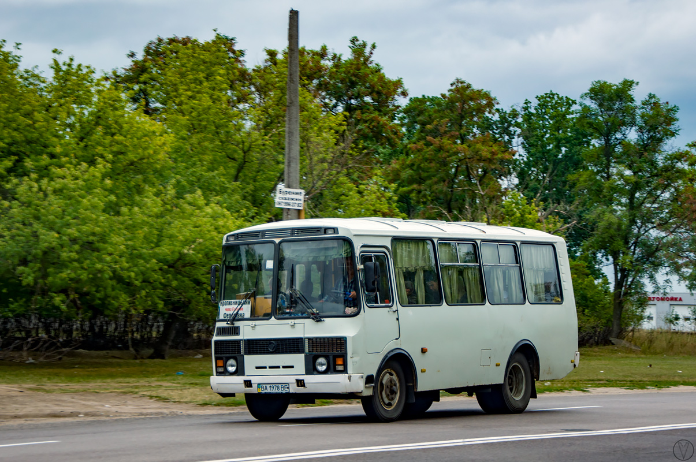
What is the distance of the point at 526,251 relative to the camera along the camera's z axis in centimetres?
1717

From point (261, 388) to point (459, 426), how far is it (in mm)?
2935

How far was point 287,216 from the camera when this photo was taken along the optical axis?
1739 cm

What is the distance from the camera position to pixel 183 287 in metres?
27.4

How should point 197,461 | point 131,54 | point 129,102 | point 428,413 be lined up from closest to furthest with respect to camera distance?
point 197,461 → point 428,413 → point 129,102 → point 131,54

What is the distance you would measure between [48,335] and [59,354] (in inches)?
30.7

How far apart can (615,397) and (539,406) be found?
3.61 m

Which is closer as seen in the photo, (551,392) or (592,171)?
(551,392)

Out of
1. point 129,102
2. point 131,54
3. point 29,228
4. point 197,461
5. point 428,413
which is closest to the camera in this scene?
point 197,461

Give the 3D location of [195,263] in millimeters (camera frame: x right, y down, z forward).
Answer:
(-4491, 961, 26594)

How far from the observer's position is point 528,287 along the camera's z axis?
16922 millimetres

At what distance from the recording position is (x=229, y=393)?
13.8m

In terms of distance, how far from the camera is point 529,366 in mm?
16766

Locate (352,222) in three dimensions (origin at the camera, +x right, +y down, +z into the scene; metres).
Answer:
(0.07, -0.14, 13.72)

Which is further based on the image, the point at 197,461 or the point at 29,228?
the point at 29,228

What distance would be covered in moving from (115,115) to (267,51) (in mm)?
13444

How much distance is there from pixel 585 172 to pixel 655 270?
6431 mm

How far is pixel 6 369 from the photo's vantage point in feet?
86.6

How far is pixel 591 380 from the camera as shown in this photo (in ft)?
90.2

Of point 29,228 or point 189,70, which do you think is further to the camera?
point 189,70

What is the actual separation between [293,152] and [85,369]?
13932 mm

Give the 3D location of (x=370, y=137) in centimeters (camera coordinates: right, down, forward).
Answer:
(120, -501, 4822)

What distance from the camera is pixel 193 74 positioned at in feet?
105
